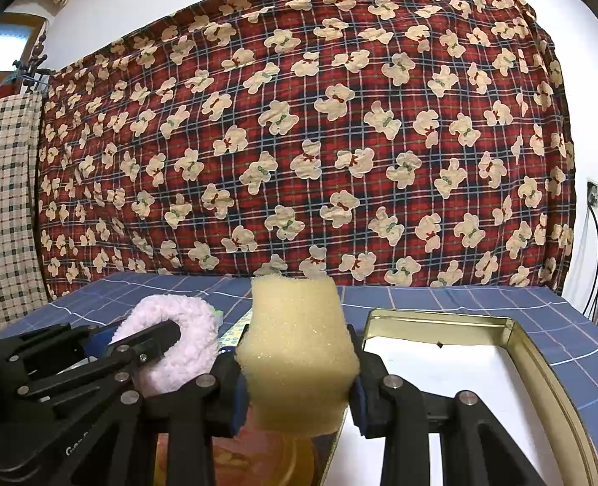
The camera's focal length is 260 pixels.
Which is farther from the spot the photo was taken from, the spot at [99, 271] or the yellow sponge block at [298, 353]? -> the spot at [99, 271]
how far the round yellow dish at [250, 475] from the yellow sponge block at [298, 353]
Roughly is fine. -> 86 millimeters
Does the round yellow dish at [250, 475] fall at a range of less than 37 millimeters from the camera? -> no
If I'm looking through this camera, how far away is the spot at [103, 292]? Roughly is fine. -> 458 millimeters
How far apart are the spot at [464, 302] and the spot at [179, 119] in real space, point to point? Roughly is fine. -> 682 millimeters
Which has the larger depth value, the spot at [186, 211] or the spot at [447, 113]? -> the spot at [186, 211]
Could you figure out which of the spot at [464, 302] and the spot at [179, 119] is farther away? -> the spot at [179, 119]
